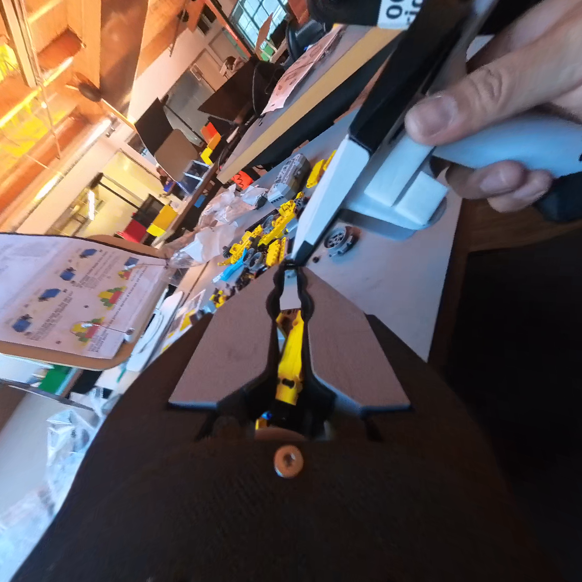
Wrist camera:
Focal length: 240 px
Say whether pixel (x=130, y=405) is located less than 10 cm from the camera that shot this. True or false?
Answer: true
Checking: how far is pixel (x=382, y=560) from my camera right now?
Answer: 3.8 cm
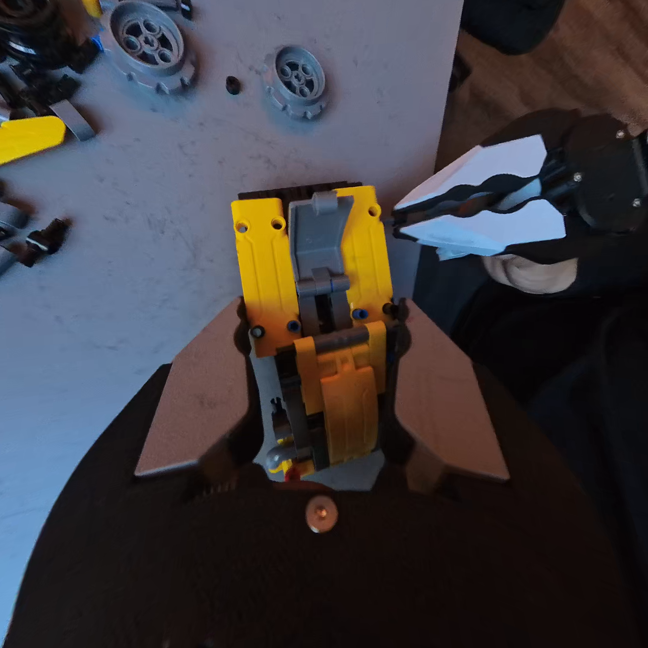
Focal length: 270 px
Say whether the grey table at pixel (x=175, y=210) is located less than 30 cm from the camera that shot this. True or false?
Answer: true
Checking: how far is the yellow-and-black brick model at pixel (x=315, y=280) from my camera right now?
Answer: 12.6 cm
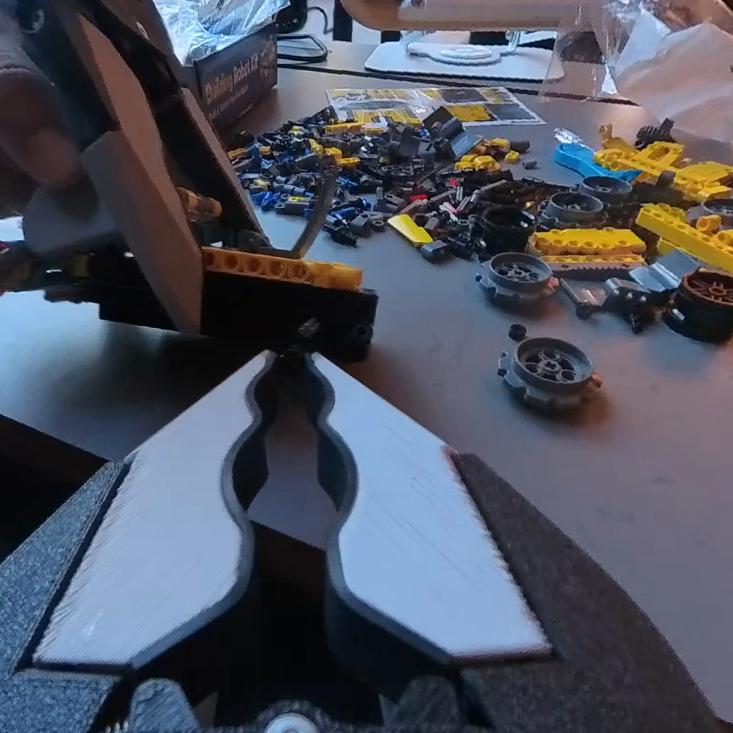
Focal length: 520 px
Say whether the thin dark pin at pixel (x=310, y=328) is located less than 8 cm from the camera that shot this. True or false?
Answer: false
Checking: how far is pixel (x=558, y=645) from my camera right now?
Answer: 6.6 cm
